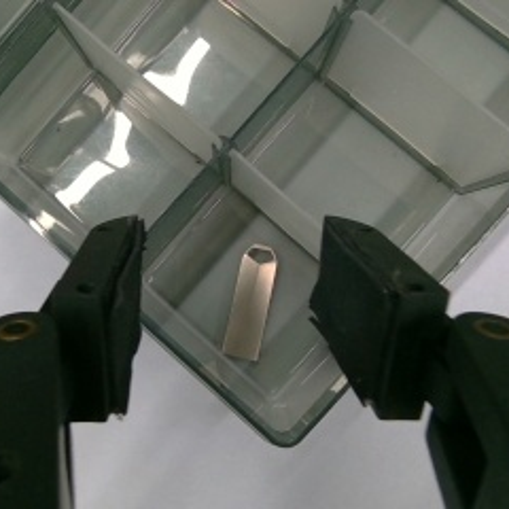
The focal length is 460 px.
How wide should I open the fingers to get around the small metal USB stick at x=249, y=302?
1.1 cm.
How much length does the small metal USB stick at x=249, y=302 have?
3.8 cm.
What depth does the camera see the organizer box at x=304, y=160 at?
15.9 cm.
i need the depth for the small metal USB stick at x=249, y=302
15.6 cm.
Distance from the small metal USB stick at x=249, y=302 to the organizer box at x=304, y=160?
5.2 cm.
